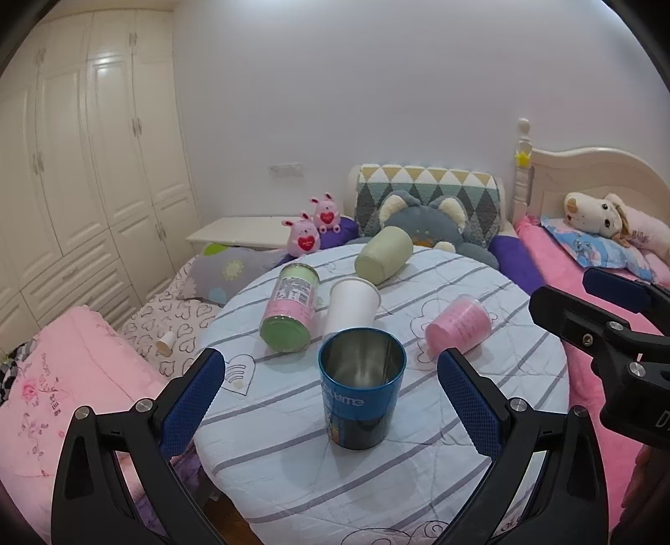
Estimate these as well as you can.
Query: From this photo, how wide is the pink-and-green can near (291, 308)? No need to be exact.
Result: 6 centimeters
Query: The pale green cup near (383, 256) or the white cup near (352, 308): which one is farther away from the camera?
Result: the pale green cup
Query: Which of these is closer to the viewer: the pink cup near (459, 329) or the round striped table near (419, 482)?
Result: the round striped table
